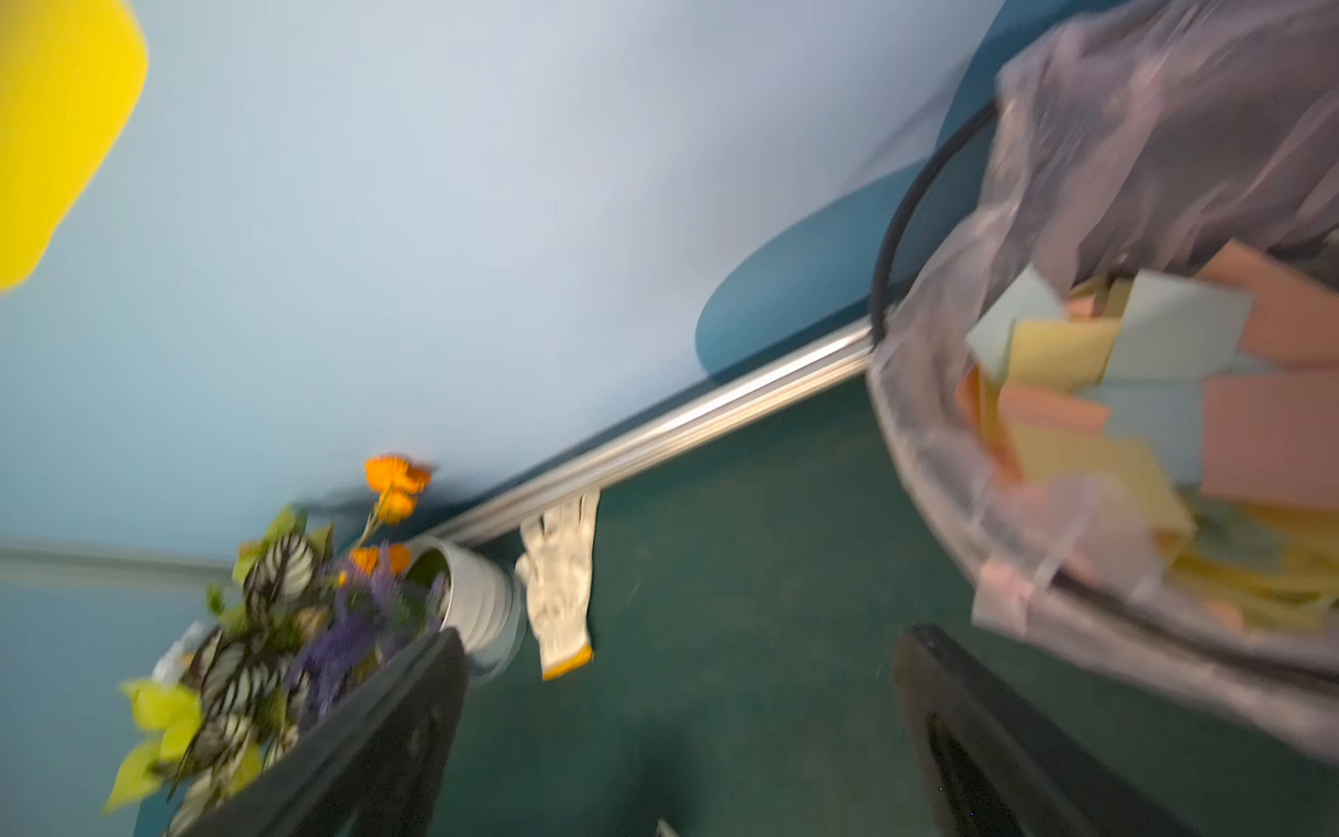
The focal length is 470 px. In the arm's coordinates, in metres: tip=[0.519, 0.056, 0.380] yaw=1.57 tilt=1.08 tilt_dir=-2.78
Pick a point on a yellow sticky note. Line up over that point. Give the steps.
Yellow sticky note: pixel (1057, 353)
Going straight down, the gripper lands at: (937, 684)
Offset right in the image ≈ 0.117 m
Offset up in the image ≈ 0.151 m
Image right, in the arm's axes = (cos(yaw), sin(yaw)) = (cos(1.57), sin(1.57)) = (0.001, 1.000)
Image up, in the arm's axes = (-sin(yaw), cos(yaw)) = (-1.000, 0.001)
Move = offset right × image right + offset up × image up = 0.117 × (0.001, 1.000) + 0.151 × (-1.000, 0.001) = (-0.151, 0.117) m
Target = tip + move = (0.519, 0.056) + (-0.151, 0.117) = (0.368, 0.173) m
Distance to move = √((-0.151)² + 0.117²) = 0.191 m
Lined up already (within 0.02 m)? 0.191 ≥ 0.02, so no
